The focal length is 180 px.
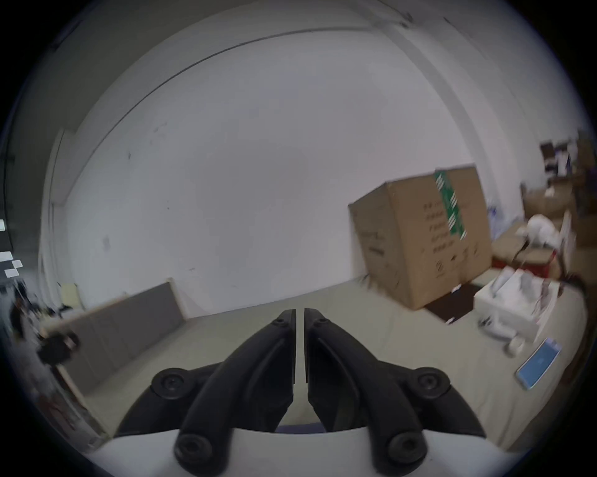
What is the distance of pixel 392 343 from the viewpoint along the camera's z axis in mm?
428

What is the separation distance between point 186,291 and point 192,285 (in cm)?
9.0

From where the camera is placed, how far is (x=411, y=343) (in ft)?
1.280

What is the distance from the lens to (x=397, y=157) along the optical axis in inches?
43.34

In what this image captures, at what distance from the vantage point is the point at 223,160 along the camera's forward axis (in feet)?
3.841

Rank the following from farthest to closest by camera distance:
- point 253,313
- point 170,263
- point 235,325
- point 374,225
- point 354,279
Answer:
point 170,263 > point 354,279 > point 253,313 > point 235,325 > point 374,225

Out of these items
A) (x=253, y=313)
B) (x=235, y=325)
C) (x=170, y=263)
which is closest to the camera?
(x=235, y=325)

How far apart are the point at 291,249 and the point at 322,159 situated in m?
0.659

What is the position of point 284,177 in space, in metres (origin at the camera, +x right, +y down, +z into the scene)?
(-0.094, -0.420, 1.155)

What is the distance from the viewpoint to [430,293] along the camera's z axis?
1.743 ft

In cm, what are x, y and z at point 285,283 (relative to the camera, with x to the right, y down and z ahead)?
(-9.0, 30.7, 118.4)

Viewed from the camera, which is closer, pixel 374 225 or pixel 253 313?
pixel 374 225

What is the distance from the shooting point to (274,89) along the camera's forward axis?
3.694 feet

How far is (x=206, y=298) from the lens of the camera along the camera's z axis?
1227 mm

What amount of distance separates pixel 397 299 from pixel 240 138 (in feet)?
4.709

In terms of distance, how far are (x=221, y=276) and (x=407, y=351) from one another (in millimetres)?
1215

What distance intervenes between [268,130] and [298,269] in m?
1.036

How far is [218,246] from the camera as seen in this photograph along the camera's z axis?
1200 mm

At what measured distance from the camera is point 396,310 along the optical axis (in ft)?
1.954

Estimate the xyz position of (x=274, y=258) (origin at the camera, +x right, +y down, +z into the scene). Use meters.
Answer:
(-0.162, 0.137, 1.181)

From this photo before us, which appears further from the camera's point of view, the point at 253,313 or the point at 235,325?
the point at 253,313

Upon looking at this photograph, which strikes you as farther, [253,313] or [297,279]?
[297,279]

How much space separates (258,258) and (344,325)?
2.463 ft
